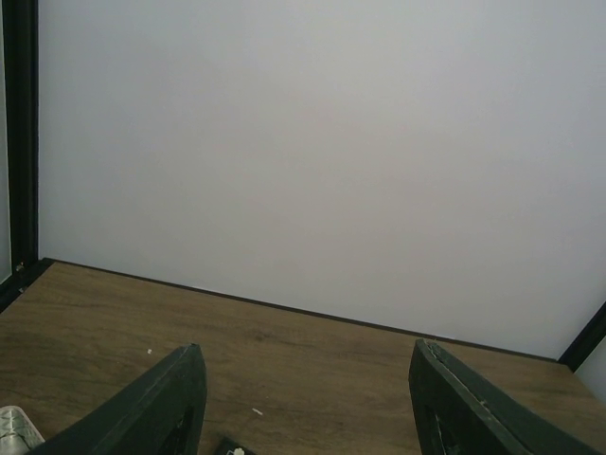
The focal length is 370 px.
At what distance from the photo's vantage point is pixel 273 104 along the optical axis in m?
0.592

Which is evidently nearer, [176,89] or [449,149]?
[176,89]

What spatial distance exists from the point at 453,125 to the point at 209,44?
0.413 m

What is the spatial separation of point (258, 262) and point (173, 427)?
64.6 cm

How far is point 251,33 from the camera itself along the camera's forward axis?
0.544m

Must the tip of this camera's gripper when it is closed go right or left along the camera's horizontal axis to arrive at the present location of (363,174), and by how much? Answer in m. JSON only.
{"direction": "right", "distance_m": 0.099}

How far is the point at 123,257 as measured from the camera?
0.693m

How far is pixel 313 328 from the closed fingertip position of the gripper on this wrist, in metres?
0.633

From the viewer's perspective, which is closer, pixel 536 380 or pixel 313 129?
pixel 313 129

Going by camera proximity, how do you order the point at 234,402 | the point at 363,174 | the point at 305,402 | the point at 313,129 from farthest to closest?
the point at 363,174
the point at 313,129
the point at 305,402
the point at 234,402

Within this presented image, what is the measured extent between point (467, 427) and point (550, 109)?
0.727 metres

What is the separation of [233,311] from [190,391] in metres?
0.619

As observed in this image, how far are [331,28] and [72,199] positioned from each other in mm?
514

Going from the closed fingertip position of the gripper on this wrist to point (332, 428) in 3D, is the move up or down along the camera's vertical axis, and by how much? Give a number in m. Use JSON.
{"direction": "down", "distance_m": 0.246}

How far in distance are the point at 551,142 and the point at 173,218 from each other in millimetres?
689

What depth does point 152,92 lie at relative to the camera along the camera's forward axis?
1.871 ft

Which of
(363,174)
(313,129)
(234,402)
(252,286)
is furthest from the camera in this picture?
(252,286)

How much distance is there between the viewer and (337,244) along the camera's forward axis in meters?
0.713

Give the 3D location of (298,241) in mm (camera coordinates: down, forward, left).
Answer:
(20, 705, 15)

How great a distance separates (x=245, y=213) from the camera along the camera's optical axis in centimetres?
67.2

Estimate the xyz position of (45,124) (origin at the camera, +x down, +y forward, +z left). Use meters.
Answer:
(-0.168, 0.580, 0.413)

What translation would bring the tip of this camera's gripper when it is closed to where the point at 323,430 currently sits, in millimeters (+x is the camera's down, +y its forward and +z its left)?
(244, 419, -22)

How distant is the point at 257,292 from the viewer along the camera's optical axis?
75.0cm

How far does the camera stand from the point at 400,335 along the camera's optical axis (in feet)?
2.525

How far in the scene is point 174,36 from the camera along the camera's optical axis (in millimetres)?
539

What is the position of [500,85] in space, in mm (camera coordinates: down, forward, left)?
(-238, 605, -319)
